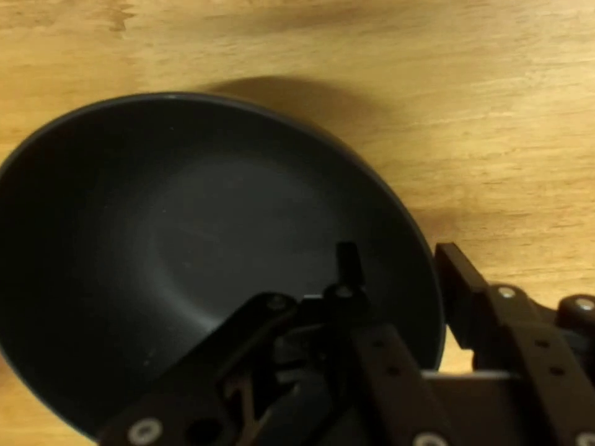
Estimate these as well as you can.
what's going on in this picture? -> a black robot gripper is at the rim of an empty black bowl on a wooden surface.
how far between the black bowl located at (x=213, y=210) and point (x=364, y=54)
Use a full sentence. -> The vector from the black bowl located at (x=213, y=210) to point (x=364, y=54) has a length of 0.09 meters.
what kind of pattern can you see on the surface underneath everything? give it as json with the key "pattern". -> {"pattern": "wood grain"}
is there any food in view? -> no, there isn't any
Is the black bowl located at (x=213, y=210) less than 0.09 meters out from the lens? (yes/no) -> No
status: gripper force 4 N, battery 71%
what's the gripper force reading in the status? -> 4 N
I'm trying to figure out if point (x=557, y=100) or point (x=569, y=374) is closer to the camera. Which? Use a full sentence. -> Between point (x=557, y=100) and point (x=569, y=374), the one more in the foreground is point (x=569, y=374).
